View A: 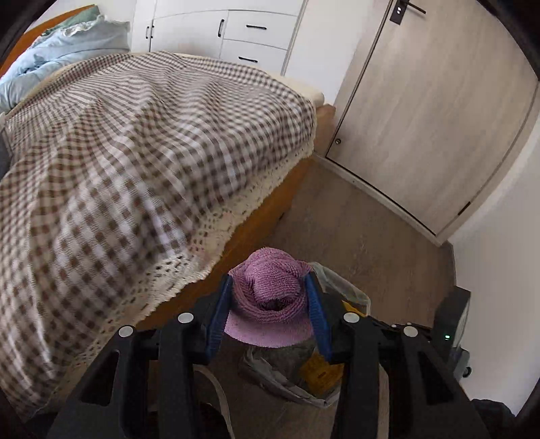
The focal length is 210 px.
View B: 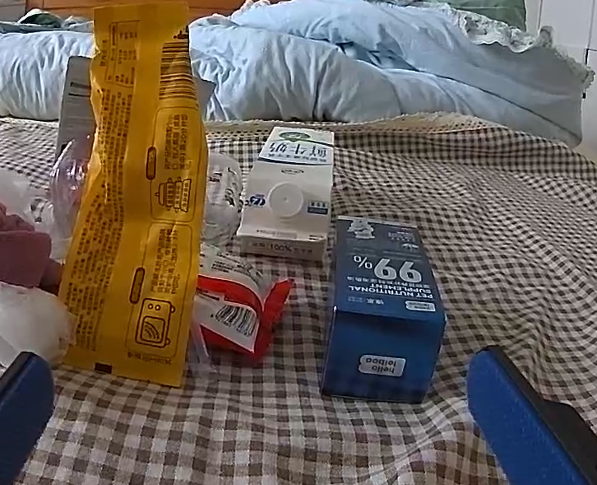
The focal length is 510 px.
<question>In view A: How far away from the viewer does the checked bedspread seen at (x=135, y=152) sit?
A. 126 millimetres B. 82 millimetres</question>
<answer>A</answer>
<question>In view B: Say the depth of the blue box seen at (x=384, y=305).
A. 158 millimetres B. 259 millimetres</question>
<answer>B</answer>
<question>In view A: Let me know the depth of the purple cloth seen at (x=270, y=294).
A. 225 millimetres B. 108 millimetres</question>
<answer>B</answer>
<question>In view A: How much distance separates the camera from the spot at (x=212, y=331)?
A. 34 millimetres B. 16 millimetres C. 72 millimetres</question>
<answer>C</answer>
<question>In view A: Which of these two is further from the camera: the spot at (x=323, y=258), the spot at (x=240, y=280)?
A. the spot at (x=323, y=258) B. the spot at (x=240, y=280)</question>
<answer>A</answer>
